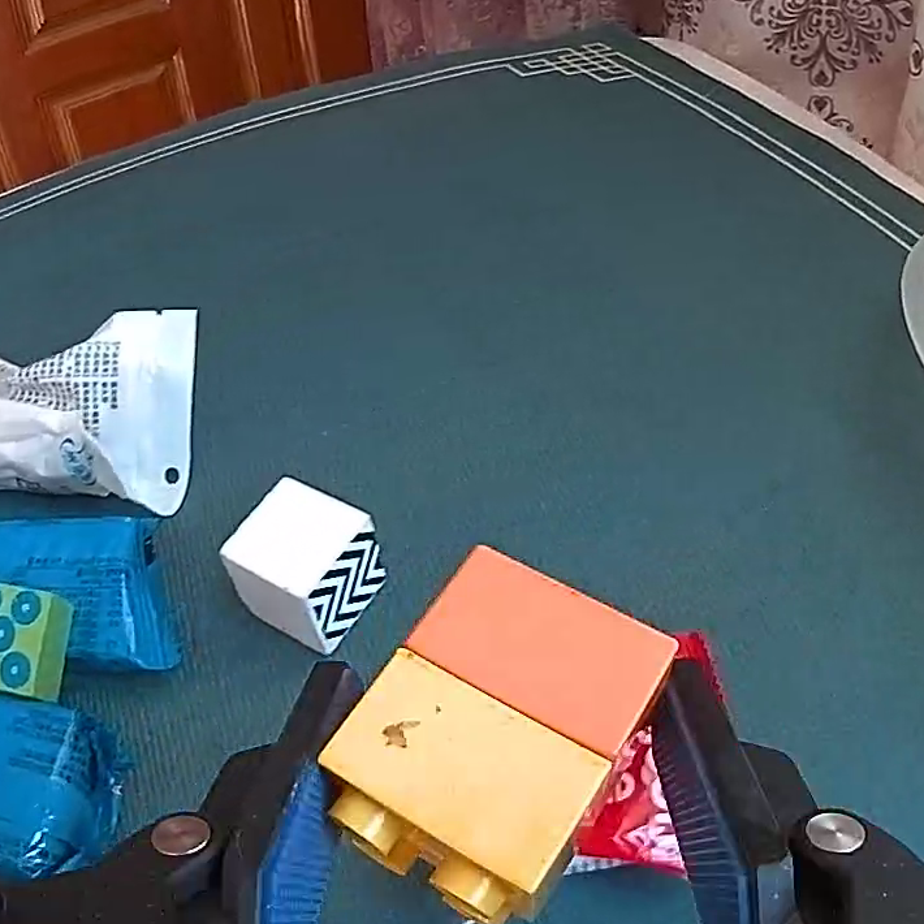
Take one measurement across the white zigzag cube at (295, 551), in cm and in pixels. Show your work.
Real size ≈ 4.2 cm
Opposite edges: (248, 515), (369, 609)
Size in pixels = √((369 − 248)² + (609 − 515)²) = 153 px
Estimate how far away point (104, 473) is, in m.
0.230
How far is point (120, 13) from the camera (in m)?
0.754
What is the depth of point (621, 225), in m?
0.352
